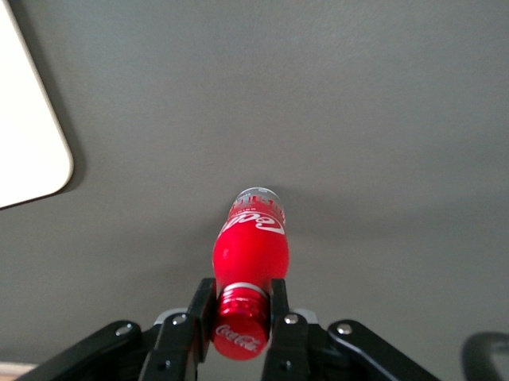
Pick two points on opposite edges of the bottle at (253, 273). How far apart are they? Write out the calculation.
Actual size: about 4.0 cm
Endpoints: (215, 273), (285, 273)
Apparent size = 285 - 215 = 70 px
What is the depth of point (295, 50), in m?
0.289
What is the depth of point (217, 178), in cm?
31.6
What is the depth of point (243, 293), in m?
0.128
